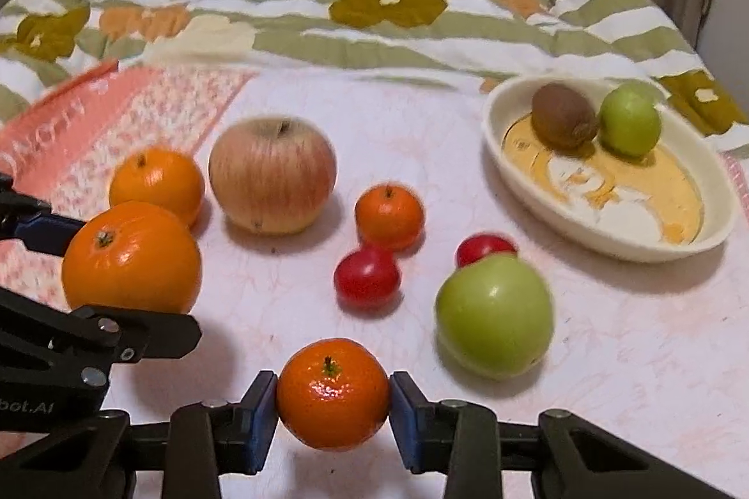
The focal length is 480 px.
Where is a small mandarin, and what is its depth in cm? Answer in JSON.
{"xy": [332, 394], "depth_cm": 12.4}
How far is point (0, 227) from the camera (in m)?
0.158
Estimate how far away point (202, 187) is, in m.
0.276
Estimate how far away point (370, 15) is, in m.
0.867
